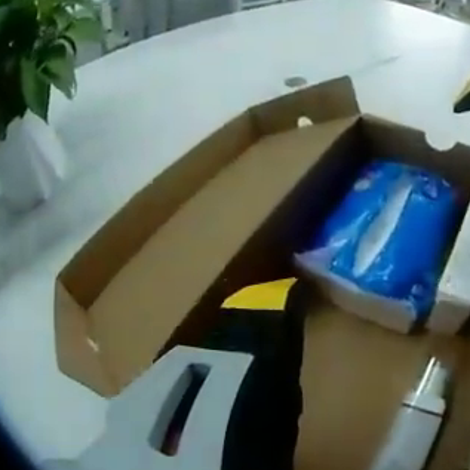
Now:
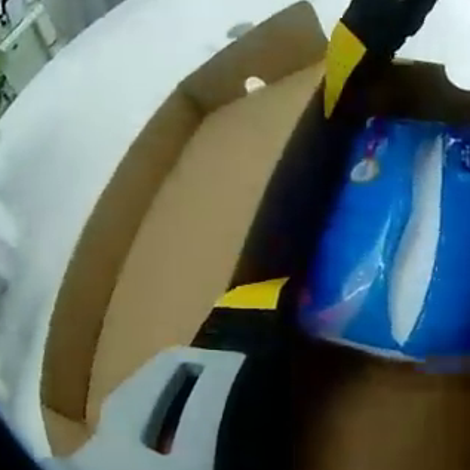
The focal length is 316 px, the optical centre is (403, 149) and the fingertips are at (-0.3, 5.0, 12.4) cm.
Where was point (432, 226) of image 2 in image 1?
[390, 223]
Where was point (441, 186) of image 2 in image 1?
[405, 202]
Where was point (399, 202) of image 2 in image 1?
[375, 206]
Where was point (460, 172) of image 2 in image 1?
[421, 197]
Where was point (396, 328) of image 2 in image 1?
[355, 272]
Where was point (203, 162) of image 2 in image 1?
[256, 164]
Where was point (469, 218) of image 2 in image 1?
[420, 224]
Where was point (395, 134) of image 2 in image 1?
[385, 170]
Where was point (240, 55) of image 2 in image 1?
[299, 101]
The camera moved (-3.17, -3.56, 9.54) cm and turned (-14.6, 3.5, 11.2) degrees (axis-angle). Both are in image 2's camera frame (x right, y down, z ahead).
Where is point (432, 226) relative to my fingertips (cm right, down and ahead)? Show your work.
Same point in image 1: (390, 223)
Lens distortion: small
Without the rotation = (390, 223) rotated by (14.6, -3.5, -11.2) degrees = (378, 145)
Shift in y = 145 − 226 = -81 px
Pixels from centre = 145 − 149 = -4 px
Depth = (focal length × move down − pixels from centre × move ahead) / shift = (316 × (-3.56) − (-4) × 9.54) / (-81) = (-1124.96 − (-38.16)) / (-81) = -1086.8 / (-81) = 13.4 cm
Right of the camera = (x − centre x) × depth / focal length = (432 − 403) × 13.4 / 316 = 1.2 cm
Down from the camera = (y − centre y) × depth / focal length = (226 − 149) × 13.4 / 316 = 3.3 cm
From the fingertips = (right, down, depth) − fingertips = (1.2, 3.3, 13.4) − (-0.3, 5.0, 12.4) = (1.5, -1.7, 1.0) cm
Would closing now pinch that exact spot? maybe
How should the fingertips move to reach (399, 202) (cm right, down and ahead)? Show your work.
Same point in image 1: (375, 206)
Lens distortion: small
Without the rotation = (375, 206) rotated by (14.6, -3.5, -11.2) degrees = (360, 132)
Shift in y = 132 − 202 = -70 px
Pixels from centre = 132 − 149 = -17 px
Depth = (focal length × move down − pixels from centre × move ahead) / shift = (316 × (-3.56) − (-17) × 9.54) / (-70) = (-1124.96 − (-162.18)) / (-70) = -962.78 / (-70) = 13.8 cm
Right of the camera = (x − centre x) × depth / focal length = (399 − 403) × 13.8 / 316 = -0.2 cm
Down from the camera = (y − centre y) × depth / focal length = (202 − 149) × 13.8 / 316 = 2.3 cm
From the fingertips = (right, down, depth) − fingertips = (-0.2, 2.3, 13.8) − (-0.3, 5.0, 12.4) = (0.1, -2.7, 1.4) cm
Would closing now pinch that exact spot? no
